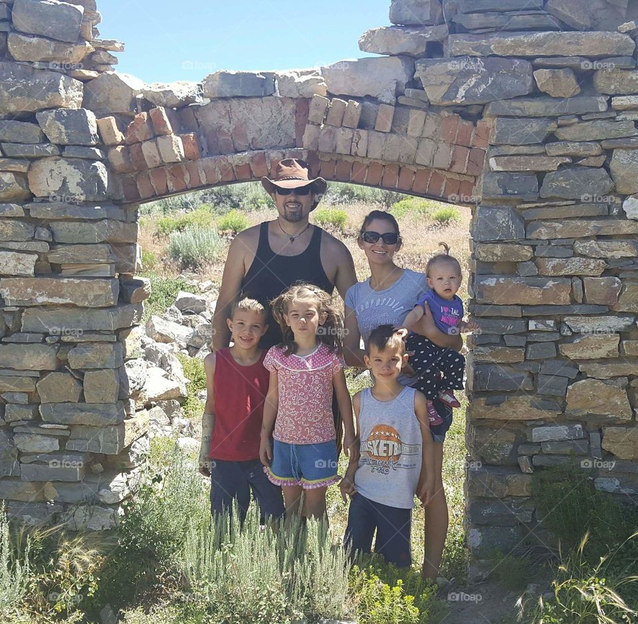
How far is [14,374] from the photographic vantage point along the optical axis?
14.4ft

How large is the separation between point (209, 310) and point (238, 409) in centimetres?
611

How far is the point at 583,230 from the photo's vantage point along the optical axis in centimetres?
399

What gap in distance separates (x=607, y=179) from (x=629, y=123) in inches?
13.5

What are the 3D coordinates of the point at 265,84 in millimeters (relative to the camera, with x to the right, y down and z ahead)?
(-358, -1524, 4488)

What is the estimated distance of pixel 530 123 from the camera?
157 inches

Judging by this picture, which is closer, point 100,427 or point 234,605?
point 234,605

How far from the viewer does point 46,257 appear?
14.3 feet

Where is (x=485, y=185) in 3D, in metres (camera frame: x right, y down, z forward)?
(1.01, -0.77, 4.05)

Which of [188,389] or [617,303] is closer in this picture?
[617,303]

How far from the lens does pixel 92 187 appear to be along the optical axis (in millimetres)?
4293

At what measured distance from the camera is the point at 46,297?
433cm

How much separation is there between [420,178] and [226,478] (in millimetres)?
2287

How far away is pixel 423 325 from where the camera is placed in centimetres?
368

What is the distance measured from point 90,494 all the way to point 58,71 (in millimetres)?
2745

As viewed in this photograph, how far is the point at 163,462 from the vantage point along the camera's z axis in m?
5.43

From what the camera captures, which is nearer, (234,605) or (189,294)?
(234,605)

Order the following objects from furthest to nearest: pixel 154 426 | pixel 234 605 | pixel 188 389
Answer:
pixel 188 389
pixel 154 426
pixel 234 605

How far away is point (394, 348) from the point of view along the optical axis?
11.5 ft

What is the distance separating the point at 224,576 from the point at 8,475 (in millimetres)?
1939

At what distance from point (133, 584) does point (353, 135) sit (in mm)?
3115

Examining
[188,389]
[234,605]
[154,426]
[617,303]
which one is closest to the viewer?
[234,605]

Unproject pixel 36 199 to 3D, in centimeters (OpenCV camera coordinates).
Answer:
(-183, -73, 435)
